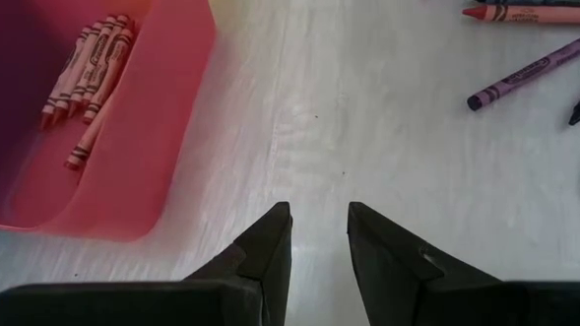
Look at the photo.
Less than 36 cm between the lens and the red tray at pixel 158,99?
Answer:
Yep.
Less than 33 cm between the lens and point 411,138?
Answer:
Yep.
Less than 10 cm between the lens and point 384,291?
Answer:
Yep.
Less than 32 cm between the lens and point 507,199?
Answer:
Yep.
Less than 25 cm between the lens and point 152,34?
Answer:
Yep.
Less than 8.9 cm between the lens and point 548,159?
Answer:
Nope.
